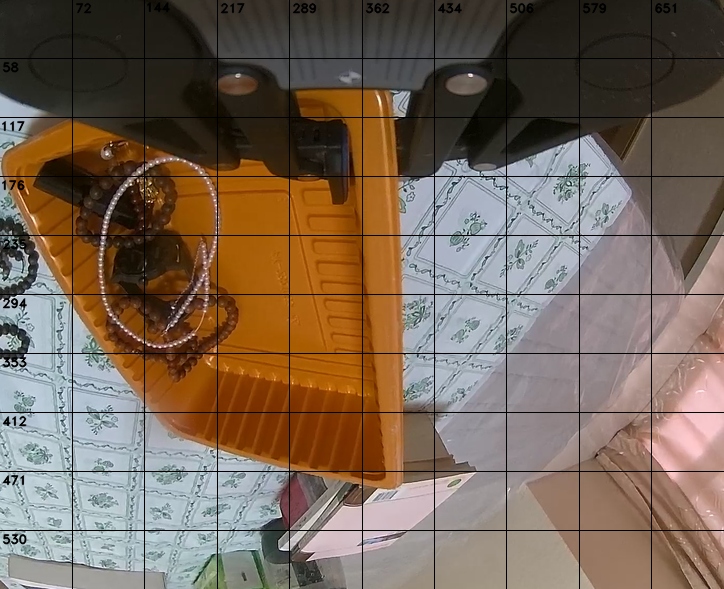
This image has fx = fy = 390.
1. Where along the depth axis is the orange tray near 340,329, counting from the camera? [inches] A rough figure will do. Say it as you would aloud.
ten inches
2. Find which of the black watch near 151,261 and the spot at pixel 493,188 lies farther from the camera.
the spot at pixel 493,188
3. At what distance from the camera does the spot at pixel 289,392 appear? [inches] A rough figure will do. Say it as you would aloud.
twelve inches
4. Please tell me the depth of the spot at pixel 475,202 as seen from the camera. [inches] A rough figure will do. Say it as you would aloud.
thirteen inches
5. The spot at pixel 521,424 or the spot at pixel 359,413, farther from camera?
the spot at pixel 521,424
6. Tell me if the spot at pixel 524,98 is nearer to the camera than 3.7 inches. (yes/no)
yes
